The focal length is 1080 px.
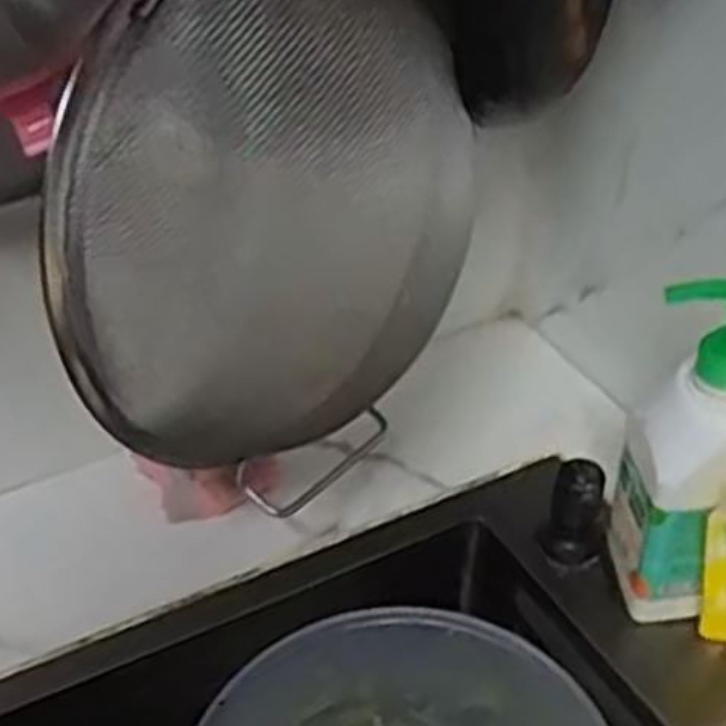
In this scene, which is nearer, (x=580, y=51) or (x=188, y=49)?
(x=188, y=49)

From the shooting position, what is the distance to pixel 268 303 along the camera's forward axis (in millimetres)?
475

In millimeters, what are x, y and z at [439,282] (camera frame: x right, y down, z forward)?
(38, -38, 544)

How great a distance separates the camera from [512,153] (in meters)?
0.714

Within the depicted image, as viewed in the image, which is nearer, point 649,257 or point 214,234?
point 214,234

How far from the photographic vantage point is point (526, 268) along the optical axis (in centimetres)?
80.6

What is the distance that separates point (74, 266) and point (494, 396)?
391mm

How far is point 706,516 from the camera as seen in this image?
518 mm

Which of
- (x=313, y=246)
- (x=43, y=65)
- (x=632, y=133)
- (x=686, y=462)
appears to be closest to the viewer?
(x=43, y=65)

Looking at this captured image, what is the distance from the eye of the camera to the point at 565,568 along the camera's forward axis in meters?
0.628

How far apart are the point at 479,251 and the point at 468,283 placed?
0.096 ft

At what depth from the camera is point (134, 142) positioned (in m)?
0.441

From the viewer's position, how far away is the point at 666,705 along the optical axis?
602 mm

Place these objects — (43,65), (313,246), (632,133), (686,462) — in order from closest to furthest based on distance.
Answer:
(43,65), (313,246), (686,462), (632,133)

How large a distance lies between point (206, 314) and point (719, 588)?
0.298 m

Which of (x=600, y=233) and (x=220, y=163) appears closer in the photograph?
(x=220, y=163)

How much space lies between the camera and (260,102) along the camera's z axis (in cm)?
45.4

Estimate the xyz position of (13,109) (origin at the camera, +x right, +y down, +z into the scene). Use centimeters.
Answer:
(-13.5, -9.6, 43.7)

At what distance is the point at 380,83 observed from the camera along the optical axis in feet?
1.593

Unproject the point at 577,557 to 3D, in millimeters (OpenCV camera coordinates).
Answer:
(127, 115, 626)

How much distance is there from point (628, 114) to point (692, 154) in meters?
0.054

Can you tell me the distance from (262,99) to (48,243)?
4.06 inches

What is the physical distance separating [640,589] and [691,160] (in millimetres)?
246
